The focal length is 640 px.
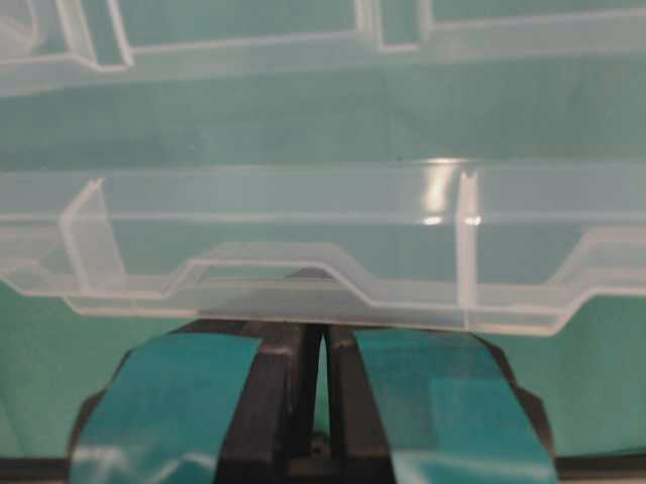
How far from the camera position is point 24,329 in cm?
35.9

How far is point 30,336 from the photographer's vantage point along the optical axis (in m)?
0.36

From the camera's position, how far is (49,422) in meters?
0.38
